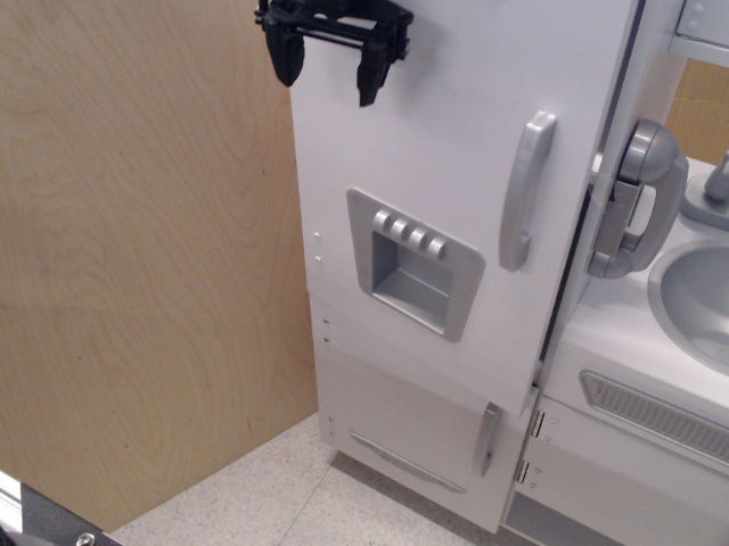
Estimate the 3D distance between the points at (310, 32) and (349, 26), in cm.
2.5
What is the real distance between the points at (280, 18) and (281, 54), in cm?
2.3
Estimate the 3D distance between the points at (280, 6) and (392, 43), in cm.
7.5
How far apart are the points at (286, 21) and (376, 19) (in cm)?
6.2
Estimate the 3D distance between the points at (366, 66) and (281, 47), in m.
0.057
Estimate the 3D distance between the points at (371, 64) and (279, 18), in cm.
6.5
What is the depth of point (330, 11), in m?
0.418
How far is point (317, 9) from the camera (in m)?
0.419
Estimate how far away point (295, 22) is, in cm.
44.1
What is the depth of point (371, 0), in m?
0.427
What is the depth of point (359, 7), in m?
0.422
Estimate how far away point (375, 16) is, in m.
0.417
